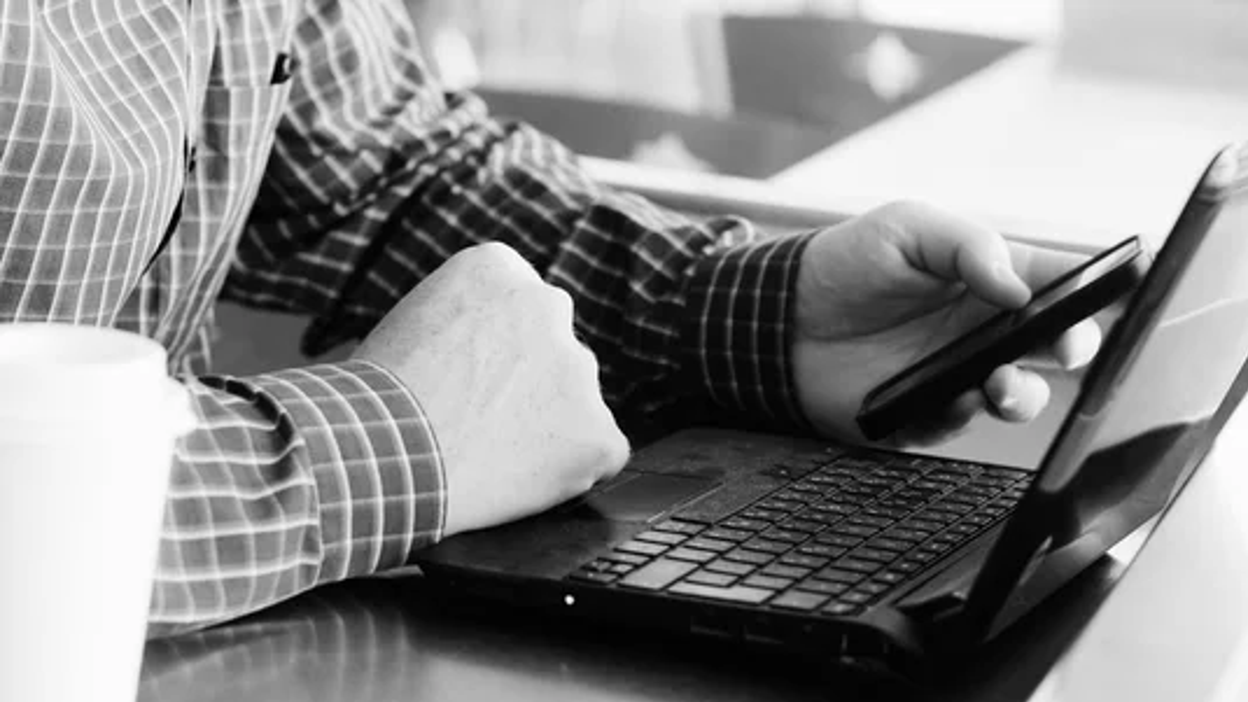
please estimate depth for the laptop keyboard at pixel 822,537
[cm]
104.6 cm
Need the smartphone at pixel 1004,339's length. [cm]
12.3 cm
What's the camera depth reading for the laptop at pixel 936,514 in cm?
109.1 cm
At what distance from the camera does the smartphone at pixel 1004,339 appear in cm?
113.7 cm
